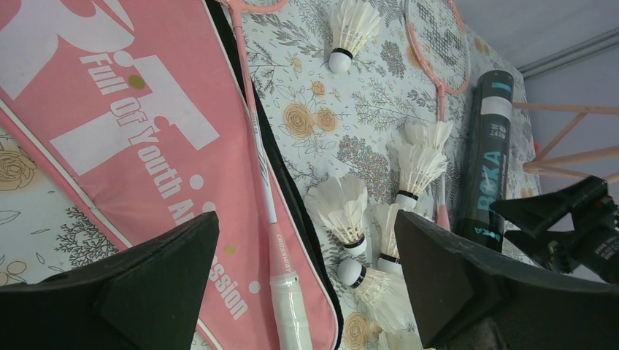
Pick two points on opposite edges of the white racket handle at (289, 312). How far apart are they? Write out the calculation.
True span ~ 2.5 cm
Edge pixels: (274, 315), (304, 310)
Span in pixels = sqrt((304 - 274)**2 + (315 - 310)**2) = 30 px
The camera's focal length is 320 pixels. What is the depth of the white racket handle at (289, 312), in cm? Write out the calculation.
Distance from the camera = focal length * true span / span in pixels = 320 * 2.5 / 30 = 26.7 cm
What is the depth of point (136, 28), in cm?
24.4
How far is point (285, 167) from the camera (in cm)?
31.4
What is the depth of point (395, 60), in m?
0.48
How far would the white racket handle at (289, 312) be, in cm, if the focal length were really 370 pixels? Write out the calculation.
Distance from the camera = focal length * true span / span in pixels = 370 * 2.5 / 30 = 30.8 cm
